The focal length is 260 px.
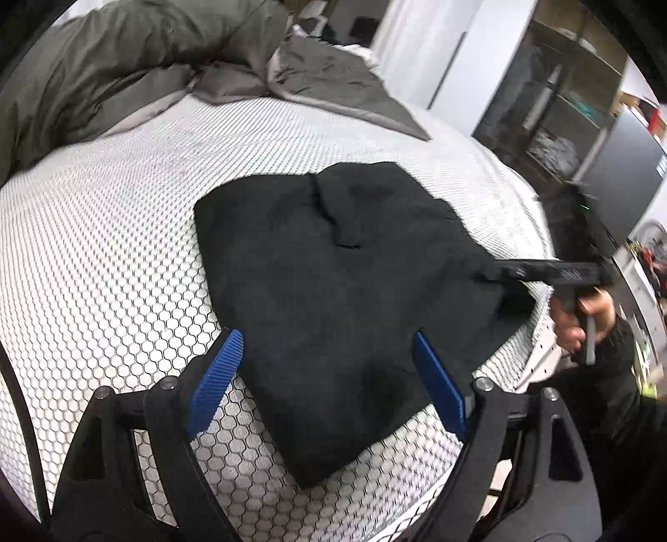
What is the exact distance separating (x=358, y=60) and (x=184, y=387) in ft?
3.826

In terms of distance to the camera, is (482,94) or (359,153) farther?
(482,94)

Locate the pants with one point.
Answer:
(334, 292)

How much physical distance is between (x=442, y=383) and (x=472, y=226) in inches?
14.04

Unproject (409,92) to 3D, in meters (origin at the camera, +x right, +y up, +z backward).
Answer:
(0.652, 1.442, -1.720)

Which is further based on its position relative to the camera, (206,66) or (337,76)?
(337,76)

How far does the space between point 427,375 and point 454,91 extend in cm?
243.3

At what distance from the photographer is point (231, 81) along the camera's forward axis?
18.47 inches

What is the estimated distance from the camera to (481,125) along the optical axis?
1669mm

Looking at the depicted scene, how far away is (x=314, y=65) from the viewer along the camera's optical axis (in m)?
0.635

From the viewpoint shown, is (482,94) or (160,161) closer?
(160,161)

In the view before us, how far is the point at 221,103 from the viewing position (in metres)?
0.455

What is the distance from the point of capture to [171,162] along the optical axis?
10.88 inches

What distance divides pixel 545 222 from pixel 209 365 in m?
0.767

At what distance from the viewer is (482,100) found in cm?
155.1

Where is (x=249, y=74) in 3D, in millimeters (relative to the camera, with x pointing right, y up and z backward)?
(-206, 490, -500)

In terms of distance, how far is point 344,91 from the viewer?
23.53 inches

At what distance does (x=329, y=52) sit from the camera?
2.368 feet
